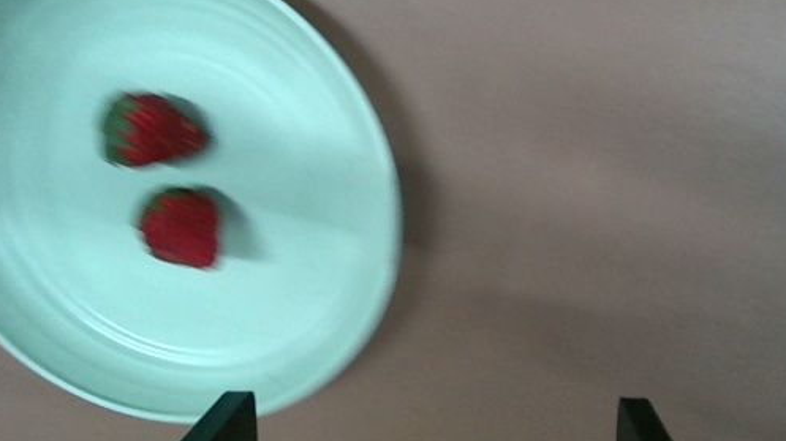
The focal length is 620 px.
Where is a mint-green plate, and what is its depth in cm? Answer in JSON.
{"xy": [76, 22], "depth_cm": 23.9}
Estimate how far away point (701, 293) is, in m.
0.268
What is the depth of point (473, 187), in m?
0.259
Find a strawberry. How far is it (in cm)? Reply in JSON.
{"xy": [177, 223], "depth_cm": 23.9}
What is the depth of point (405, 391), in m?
0.290
